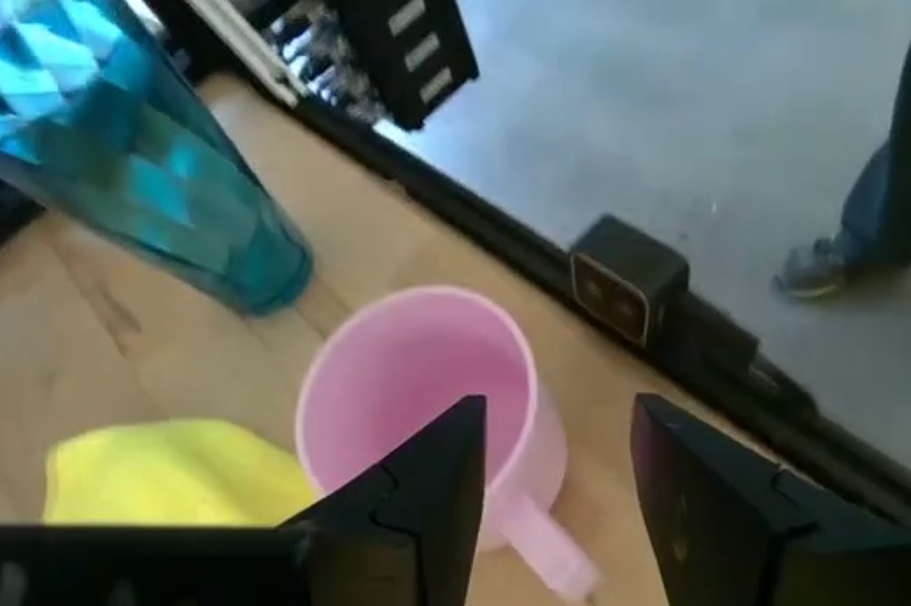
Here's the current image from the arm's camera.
**Question:** my fingertips and the tumbler: how far apart?
**Answer:** About 23.6 centimetres.

